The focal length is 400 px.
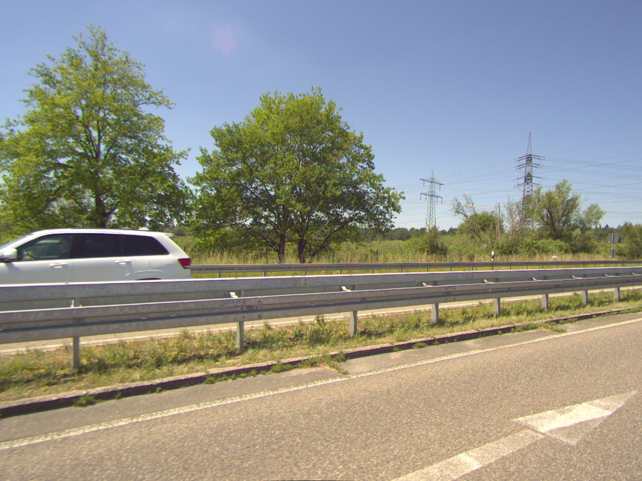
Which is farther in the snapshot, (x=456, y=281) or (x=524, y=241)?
(x=524, y=241)

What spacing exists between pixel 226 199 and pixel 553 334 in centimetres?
2381

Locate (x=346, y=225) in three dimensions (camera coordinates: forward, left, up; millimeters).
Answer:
(33078, -2070, 1214)

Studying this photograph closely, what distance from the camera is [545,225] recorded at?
189ft

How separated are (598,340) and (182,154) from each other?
762 inches

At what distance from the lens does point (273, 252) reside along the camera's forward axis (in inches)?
346

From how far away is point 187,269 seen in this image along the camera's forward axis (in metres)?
7.61

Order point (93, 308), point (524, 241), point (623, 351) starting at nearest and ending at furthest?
point (93, 308) < point (623, 351) < point (524, 241)

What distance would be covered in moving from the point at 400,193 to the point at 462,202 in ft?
75.1

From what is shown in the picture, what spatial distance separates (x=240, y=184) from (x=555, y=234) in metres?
51.2

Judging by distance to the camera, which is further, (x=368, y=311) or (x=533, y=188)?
(x=533, y=188)

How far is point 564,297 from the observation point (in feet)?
35.8

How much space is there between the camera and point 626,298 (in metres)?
11.1

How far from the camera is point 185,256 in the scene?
25.1 ft

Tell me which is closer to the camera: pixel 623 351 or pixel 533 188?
pixel 623 351

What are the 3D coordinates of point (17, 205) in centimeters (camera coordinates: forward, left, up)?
(2129, 1669, 182)

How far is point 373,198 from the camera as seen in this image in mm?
29746

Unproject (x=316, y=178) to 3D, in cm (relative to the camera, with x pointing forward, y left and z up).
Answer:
(2456, 27, 367)

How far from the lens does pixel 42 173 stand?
21.0 metres

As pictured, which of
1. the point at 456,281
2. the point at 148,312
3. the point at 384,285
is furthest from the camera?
the point at 456,281

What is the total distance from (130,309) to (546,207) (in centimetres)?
6101

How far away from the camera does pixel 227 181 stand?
25.2 m

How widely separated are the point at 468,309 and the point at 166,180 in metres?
16.1
